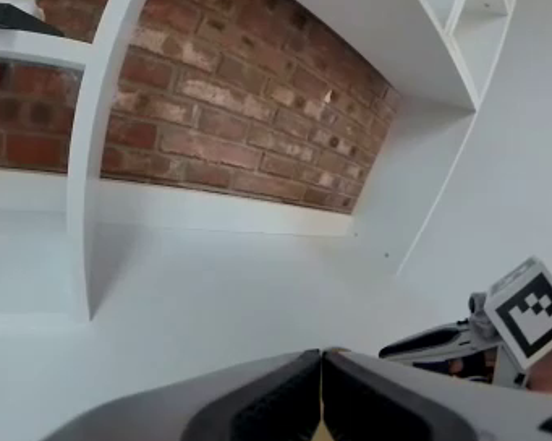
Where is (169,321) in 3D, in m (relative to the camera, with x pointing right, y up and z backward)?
(-0.133, -0.121, -0.281)

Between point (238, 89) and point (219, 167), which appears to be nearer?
point (238, 89)

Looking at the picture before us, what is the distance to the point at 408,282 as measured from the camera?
62.7 cm

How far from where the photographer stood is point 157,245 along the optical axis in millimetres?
415

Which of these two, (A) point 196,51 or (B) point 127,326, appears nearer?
(B) point 127,326

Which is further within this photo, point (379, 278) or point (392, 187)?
point (392, 187)

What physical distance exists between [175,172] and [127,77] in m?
0.216

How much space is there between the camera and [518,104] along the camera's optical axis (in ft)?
1.386

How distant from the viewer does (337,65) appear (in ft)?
1.974

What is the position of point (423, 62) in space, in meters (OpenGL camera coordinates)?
(0.303, 0.347, -0.416)

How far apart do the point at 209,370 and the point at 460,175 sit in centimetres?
69.2

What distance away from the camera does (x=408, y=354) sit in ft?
0.661

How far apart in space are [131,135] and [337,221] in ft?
1.963

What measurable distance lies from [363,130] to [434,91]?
278 millimetres

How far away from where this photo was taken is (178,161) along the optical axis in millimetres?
525

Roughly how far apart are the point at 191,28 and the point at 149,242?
0.408 metres

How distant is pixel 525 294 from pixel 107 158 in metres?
0.640

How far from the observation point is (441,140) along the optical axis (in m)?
0.566

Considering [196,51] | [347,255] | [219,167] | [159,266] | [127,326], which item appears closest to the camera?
[127,326]

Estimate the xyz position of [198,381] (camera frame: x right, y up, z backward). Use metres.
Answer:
(-0.027, -0.051, -0.070)

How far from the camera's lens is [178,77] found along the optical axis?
443mm

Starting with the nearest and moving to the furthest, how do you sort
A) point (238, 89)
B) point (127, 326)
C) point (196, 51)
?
1. point (127, 326)
2. point (196, 51)
3. point (238, 89)

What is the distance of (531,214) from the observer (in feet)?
1.372
